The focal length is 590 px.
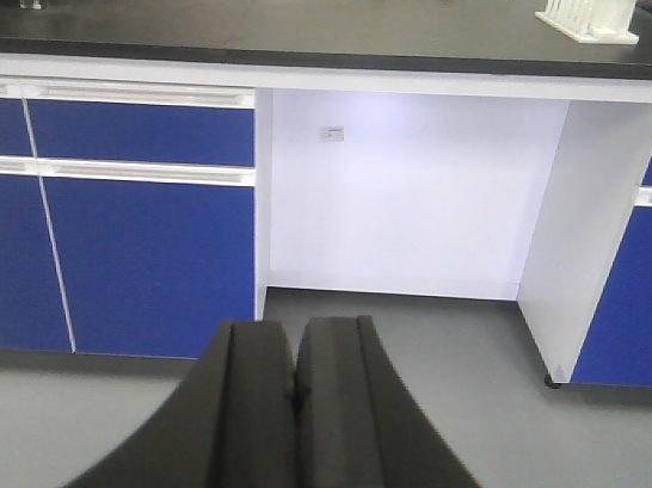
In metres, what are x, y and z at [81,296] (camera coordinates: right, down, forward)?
(-0.492, 0.106, 1.175)

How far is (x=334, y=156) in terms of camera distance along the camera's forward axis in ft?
4.522

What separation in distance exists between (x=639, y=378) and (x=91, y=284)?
1123mm

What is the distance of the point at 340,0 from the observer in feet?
4.100

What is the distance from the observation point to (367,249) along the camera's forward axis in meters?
1.517

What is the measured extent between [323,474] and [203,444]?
1.6cm

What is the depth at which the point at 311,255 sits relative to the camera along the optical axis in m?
1.530

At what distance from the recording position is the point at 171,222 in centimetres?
108.3

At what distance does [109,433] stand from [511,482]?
0.761m

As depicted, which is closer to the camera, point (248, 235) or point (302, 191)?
point (248, 235)

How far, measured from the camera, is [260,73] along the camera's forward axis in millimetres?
925

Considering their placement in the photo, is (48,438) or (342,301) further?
(342,301)

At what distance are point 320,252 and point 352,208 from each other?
15.3 centimetres

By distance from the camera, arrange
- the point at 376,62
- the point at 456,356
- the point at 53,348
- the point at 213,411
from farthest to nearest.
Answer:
the point at 456,356 → the point at 53,348 → the point at 376,62 → the point at 213,411

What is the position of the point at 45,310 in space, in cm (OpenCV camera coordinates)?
(-57.1, 13.7, 118.9)

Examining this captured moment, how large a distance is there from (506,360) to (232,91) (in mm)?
880

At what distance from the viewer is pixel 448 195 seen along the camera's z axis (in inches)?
56.26

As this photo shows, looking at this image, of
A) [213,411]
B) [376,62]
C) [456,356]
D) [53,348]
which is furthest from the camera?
[456,356]

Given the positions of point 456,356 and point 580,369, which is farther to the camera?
point 456,356

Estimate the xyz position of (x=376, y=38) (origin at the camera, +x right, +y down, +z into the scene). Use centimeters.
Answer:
(8.6, -34.8, 99.1)

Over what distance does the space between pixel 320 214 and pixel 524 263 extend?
52.9 cm

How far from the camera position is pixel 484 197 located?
56.34 inches

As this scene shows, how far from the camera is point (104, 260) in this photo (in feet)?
3.700
